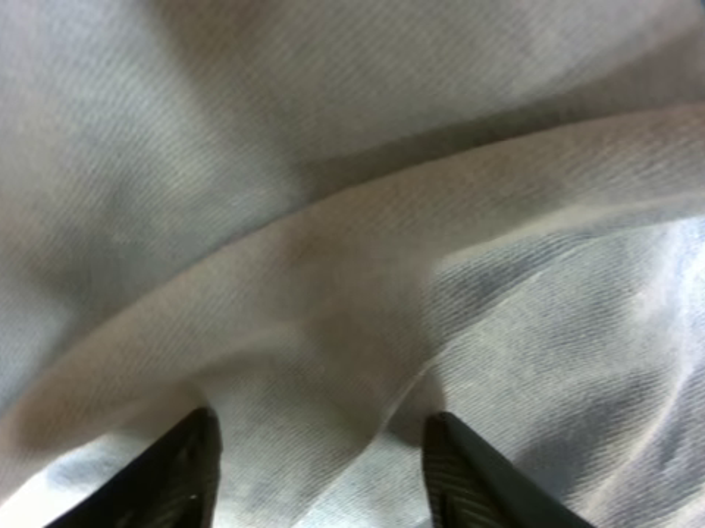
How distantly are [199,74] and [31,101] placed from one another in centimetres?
2.7

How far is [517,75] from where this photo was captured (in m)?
0.073

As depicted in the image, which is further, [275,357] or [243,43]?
[275,357]

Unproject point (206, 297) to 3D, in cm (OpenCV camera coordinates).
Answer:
(-2.6, 0.6, 8.2)

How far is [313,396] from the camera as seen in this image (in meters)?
0.093

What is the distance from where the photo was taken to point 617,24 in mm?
71

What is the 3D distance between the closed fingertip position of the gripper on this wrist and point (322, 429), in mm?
2

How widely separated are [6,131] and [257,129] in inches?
1.58

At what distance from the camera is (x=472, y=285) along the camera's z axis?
8.5 centimetres

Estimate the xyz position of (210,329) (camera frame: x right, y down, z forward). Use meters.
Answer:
(-0.025, 0.012, 0.084)

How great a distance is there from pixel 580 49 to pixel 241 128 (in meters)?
0.052

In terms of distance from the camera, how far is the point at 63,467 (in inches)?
3.79

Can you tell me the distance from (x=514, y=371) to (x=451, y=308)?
0.77 inches

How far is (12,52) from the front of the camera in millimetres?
67

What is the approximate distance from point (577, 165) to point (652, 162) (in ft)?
0.036

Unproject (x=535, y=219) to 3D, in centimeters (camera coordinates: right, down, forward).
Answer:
(2.9, -0.7, 7.8)

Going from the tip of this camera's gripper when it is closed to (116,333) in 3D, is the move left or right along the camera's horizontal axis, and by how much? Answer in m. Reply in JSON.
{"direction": "left", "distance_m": 0.037}

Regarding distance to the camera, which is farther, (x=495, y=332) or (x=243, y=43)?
(x=495, y=332)

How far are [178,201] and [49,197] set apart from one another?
22 mm

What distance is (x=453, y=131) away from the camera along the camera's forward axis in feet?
0.250

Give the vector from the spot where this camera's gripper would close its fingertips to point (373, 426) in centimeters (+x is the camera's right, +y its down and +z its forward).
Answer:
(1.1, -0.2, 0.2)

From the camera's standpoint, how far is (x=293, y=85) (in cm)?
7.2

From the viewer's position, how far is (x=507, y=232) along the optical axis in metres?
0.079
